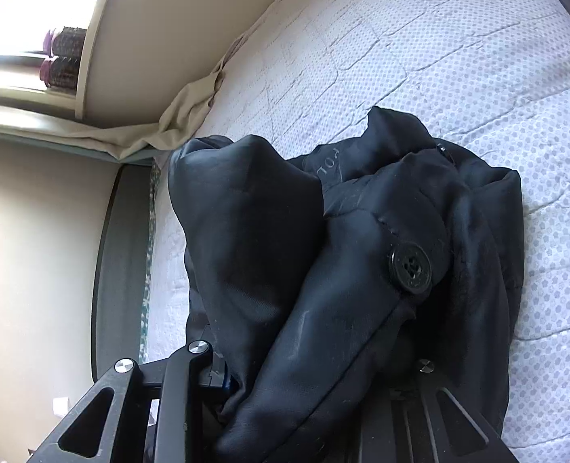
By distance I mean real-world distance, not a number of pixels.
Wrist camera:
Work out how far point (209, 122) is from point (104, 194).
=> About 30.3 inches.
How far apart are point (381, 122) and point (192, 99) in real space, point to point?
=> ~30.3 inches
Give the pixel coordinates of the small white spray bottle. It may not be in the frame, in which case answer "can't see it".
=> can't see it
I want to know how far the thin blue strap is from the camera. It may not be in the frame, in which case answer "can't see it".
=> can't see it
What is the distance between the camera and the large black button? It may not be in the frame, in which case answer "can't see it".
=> Its depth is about 2.7 inches.
